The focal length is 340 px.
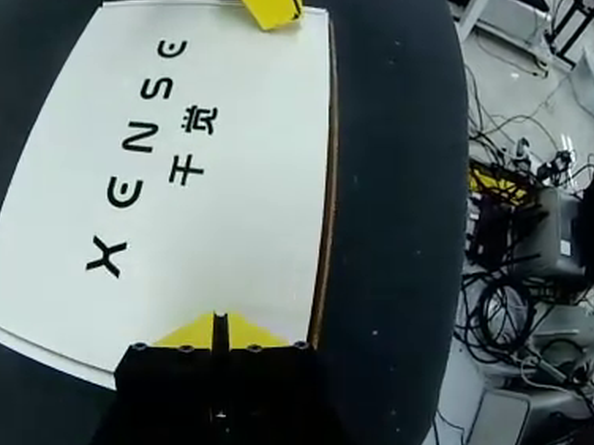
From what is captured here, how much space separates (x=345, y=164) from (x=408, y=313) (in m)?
0.083

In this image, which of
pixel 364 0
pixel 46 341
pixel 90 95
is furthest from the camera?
pixel 364 0

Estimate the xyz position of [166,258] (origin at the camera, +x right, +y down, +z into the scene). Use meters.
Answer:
(-0.049, 0.014, 0.120)

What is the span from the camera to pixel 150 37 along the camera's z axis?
144 mm

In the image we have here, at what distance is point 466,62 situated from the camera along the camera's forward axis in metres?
1.247

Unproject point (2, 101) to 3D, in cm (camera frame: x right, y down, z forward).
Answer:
(-20.7, -8.5, 15.7)

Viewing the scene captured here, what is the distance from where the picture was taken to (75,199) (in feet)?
0.394

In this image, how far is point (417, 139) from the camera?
0.609ft

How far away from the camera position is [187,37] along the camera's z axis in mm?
145

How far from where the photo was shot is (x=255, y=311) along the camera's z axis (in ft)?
0.394

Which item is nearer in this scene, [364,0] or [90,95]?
[90,95]

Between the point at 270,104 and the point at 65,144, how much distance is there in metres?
0.099

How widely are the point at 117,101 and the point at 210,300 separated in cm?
10.2

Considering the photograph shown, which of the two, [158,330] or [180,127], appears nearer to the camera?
[158,330]

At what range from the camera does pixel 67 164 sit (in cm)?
12.4

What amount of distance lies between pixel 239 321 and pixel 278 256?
3.0 cm

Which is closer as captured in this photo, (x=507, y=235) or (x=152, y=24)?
(x=152, y=24)

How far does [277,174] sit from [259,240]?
2.8 centimetres

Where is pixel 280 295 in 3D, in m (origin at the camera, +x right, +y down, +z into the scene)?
(-0.006, 0.027, 0.123)

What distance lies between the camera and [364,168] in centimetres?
17.5

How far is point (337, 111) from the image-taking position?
183 millimetres

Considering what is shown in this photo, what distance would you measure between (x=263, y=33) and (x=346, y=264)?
4.79 inches

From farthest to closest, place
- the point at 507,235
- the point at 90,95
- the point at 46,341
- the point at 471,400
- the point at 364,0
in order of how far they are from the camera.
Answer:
the point at 507,235
the point at 471,400
the point at 364,0
the point at 90,95
the point at 46,341
